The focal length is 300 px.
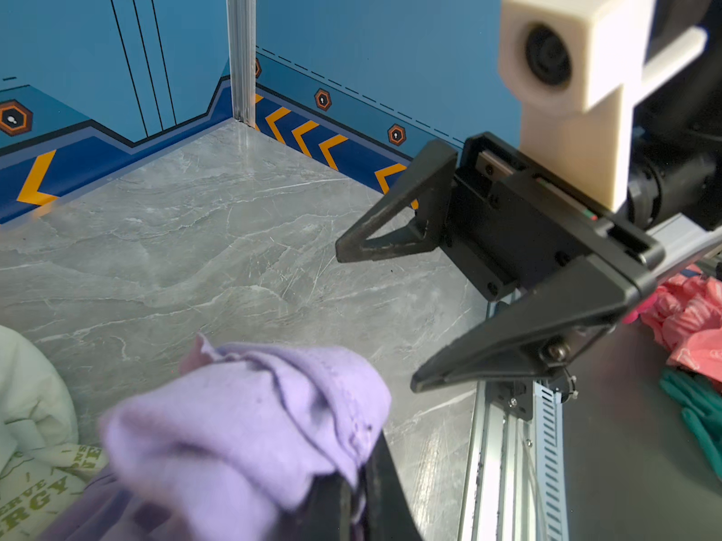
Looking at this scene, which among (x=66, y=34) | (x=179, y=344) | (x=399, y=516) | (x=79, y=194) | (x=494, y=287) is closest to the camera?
(x=399, y=516)

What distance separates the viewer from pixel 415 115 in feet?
2.159

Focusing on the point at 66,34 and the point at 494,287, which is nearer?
the point at 494,287

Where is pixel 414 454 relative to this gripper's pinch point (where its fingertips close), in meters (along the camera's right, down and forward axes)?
(0.068, 0.168, 0.293)

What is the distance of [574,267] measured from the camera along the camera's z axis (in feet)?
0.384

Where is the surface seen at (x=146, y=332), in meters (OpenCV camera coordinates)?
(-0.277, 0.075, 0.392)

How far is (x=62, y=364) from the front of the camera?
13.67 inches

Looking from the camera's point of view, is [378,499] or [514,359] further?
[514,359]

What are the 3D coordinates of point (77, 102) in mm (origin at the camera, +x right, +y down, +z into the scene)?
(-452, -251, 475)

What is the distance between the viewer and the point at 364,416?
8.3 cm

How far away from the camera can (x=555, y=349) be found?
0.440 ft

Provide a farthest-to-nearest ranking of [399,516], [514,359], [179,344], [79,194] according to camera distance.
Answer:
[79,194] > [179,344] > [514,359] > [399,516]

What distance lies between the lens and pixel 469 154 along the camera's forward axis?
0.557 feet

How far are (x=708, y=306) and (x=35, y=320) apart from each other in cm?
104.0

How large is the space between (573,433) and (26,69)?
91.9cm

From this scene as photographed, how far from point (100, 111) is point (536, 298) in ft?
2.291

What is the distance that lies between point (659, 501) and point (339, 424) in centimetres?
61.4

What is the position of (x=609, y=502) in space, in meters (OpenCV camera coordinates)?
(0.334, 0.290, 0.415)

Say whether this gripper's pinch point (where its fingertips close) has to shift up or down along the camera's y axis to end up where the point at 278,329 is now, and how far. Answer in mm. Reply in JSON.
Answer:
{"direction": "down", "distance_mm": 31}

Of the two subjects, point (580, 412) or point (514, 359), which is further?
point (580, 412)

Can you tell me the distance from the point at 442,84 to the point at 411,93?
65mm

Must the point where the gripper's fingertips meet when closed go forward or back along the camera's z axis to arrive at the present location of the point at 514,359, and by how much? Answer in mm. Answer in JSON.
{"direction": "forward", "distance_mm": 48}

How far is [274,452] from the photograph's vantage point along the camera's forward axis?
71 mm

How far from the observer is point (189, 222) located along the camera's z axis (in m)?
0.520

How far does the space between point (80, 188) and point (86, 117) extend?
0.365 feet

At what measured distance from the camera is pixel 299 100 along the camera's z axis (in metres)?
0.740

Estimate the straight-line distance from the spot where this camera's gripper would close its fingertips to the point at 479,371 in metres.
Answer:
0.068
